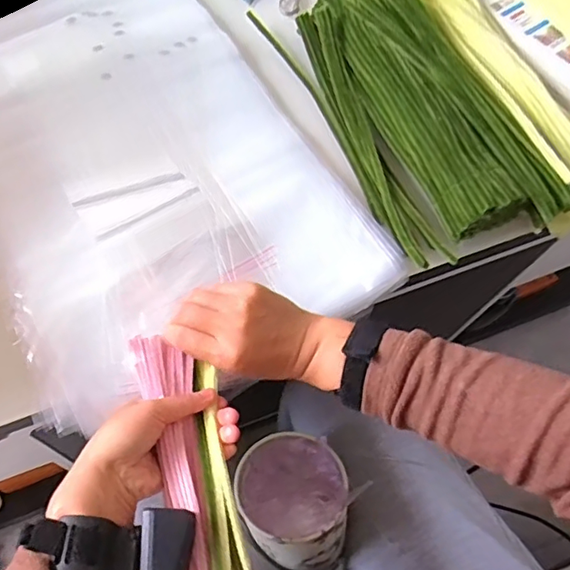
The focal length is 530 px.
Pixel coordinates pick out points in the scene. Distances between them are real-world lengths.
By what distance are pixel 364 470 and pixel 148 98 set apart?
0.443m

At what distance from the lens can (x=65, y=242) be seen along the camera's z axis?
1.522ft

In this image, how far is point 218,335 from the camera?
377mm

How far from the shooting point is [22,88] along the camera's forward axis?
55.6cm

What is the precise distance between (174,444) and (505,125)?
15.84 inches

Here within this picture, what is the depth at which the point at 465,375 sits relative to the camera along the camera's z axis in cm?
36.0

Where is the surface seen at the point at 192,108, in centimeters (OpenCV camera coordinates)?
(-9.8, -18.1, 56.0)

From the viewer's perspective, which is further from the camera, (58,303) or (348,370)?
(58,303)

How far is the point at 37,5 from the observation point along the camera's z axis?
2.052 feet

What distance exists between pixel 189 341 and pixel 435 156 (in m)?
0.290

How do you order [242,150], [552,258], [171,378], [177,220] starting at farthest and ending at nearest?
[552,258] → [242,150] → [177,220] → [171,378]

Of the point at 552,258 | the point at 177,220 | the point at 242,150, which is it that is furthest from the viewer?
the point at 552,258

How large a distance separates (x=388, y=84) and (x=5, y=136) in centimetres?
37.9

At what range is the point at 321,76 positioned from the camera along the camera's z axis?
1.946ft

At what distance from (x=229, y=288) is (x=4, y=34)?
45.6 centimetres

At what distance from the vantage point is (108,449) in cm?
34.3

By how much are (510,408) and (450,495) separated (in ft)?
0.700

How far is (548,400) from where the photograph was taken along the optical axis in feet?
1.097

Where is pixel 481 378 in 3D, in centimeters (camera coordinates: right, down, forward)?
(12.2, 6.1, 35.6)

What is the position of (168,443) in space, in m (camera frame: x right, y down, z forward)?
(-0.087, 0.118, 0.378)

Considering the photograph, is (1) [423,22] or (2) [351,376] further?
(1) [423,22]

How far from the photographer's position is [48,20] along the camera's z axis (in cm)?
61.3

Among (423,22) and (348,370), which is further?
(423,22)
